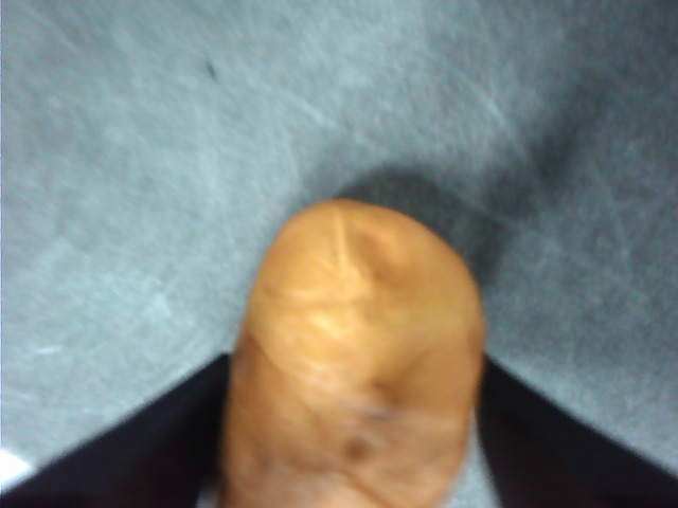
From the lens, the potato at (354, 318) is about 83 millimeters away.
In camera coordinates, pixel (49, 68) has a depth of 131 millimeters.
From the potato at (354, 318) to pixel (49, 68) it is 114 millimeters.
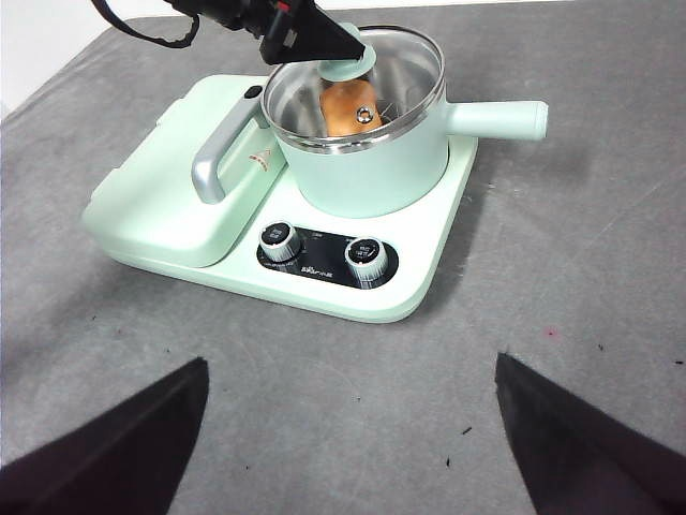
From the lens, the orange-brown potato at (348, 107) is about 406 millimeters away.
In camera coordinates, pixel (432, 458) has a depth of 356 millimeters.
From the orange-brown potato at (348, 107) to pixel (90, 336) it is 348 millimeters.
